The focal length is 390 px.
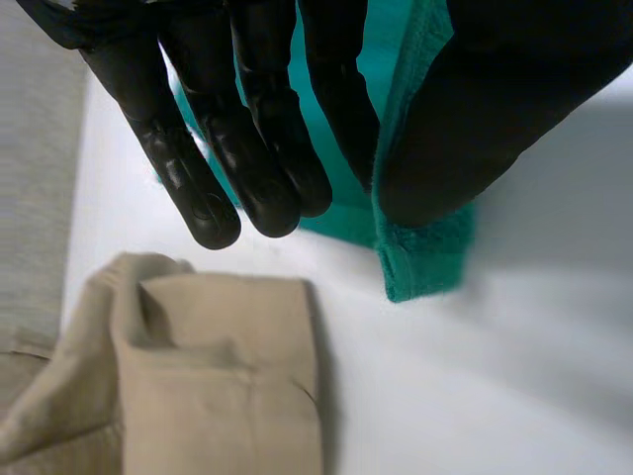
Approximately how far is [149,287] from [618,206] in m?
0.256

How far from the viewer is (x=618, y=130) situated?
5.69 inches

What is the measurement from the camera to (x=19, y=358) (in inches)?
14.36

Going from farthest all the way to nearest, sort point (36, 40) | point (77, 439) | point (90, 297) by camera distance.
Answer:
point (36, 40), point (90, 297), point (77, 439)

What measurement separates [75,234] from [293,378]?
0.616m

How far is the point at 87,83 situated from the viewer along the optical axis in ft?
2.194

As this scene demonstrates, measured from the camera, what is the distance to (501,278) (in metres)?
0.165

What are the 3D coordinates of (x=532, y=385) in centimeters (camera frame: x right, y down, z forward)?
(8.7, 5.8, 15.5)

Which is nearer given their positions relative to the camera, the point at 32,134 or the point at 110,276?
the point at 110,276

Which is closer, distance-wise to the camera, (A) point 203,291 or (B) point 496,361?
(B) point 496,361

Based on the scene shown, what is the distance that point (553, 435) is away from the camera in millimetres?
150

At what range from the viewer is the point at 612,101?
14.7cm

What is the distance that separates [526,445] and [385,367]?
6.8 centimetres

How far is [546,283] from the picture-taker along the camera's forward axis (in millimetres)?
154

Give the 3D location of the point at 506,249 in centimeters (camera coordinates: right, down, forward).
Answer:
(8.1, 0.4, 16.4)

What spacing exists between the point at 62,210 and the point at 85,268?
0.497ft

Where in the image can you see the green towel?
(420, 256)

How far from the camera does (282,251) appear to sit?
10.21 inches
